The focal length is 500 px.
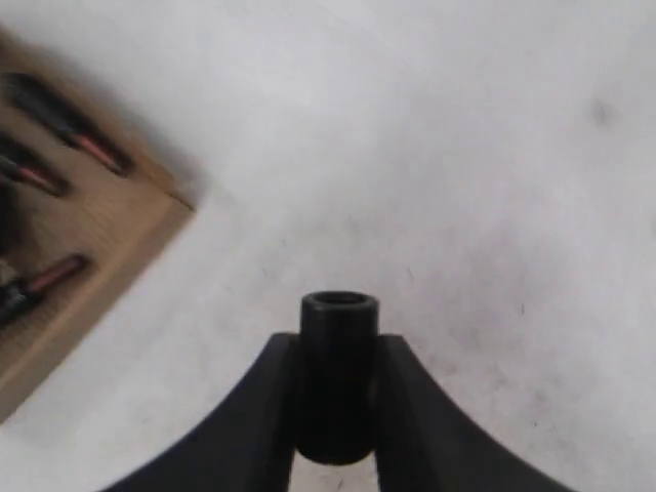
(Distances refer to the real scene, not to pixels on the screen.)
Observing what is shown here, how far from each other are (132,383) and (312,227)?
0.131m

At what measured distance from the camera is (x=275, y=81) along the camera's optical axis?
30.7 centimetres

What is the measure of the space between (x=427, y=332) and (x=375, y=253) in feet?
0.172

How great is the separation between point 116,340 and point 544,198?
25.5 cm

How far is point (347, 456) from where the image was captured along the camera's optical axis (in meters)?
0.104

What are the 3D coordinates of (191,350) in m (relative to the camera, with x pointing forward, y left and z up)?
(0.282, 0.077, -0.070)

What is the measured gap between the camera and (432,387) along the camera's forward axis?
0.090 meters

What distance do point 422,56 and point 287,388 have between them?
262 millimetres

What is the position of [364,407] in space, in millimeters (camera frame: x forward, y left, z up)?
(106, -7, -38)

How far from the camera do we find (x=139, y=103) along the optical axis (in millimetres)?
307

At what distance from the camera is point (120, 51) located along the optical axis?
31.1 centimetres

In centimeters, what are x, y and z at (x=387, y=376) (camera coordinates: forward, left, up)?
(9.5, -1.1, -2.9)

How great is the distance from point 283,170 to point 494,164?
0.406ft

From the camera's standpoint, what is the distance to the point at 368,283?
287 millimetres

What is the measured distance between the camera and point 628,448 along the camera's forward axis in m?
0.270

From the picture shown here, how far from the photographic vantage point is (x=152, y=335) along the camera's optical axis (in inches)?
11.18

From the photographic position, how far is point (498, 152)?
0.298m

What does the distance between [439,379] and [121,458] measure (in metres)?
0.175
